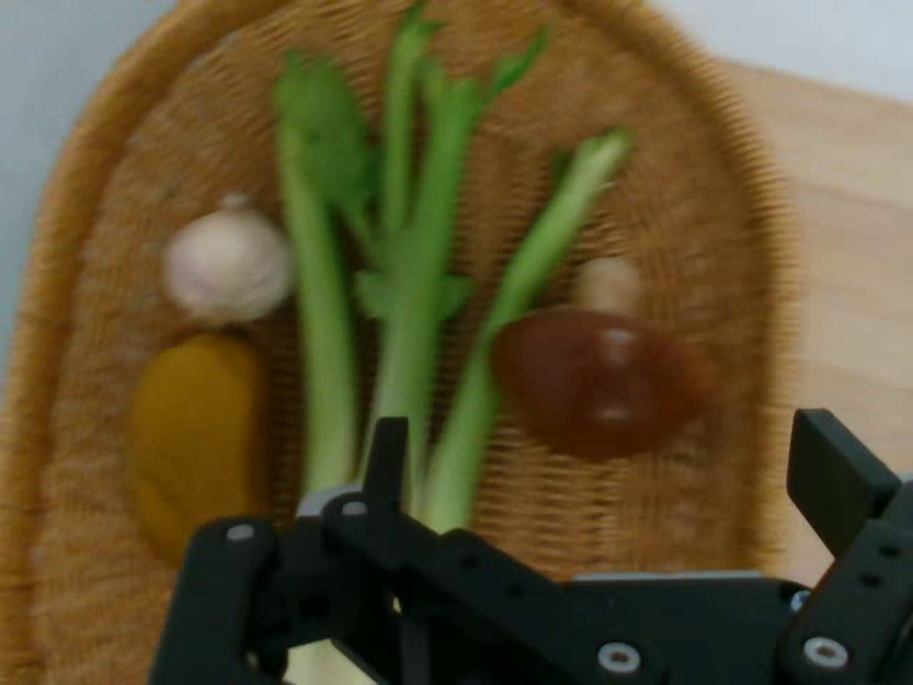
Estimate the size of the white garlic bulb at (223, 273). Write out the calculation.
Physical span ≈ 4.8 cm
Edge pixels: (186, 311), (272, 224)
Span in pixels = sqrt((272 - 186)^2 + (311 - 224)^2) = 122 px
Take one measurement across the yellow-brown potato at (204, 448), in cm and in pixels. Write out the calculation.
Physical span ≈ 5.2 cm
Edge pixels: (127, 448), (267, 448)
Span in pixels = 267 - 127 = 140 px
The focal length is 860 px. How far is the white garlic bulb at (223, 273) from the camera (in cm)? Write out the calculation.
Depth = focal length * physical span / span in pixels = 860 * 4.8 / 122 = 33.8 cm
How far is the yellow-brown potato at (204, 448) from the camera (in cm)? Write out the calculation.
Depth = focal length * physical span / span in pixels = 860 * 5.2 / 140 = 31.9 cm
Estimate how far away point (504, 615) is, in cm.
10.5
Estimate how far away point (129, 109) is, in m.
0.341
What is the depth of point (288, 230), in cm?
35.5
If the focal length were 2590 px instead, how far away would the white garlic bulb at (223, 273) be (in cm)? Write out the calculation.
Depth = focal length * physical span / span in pixels = 2590 * 4.8 / 122 = 101.9 cm
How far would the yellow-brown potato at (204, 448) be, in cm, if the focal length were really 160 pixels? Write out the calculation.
Depth = focal length * physical span / span in pixels = 160 * 5.2 / 140 = 5.9 cm
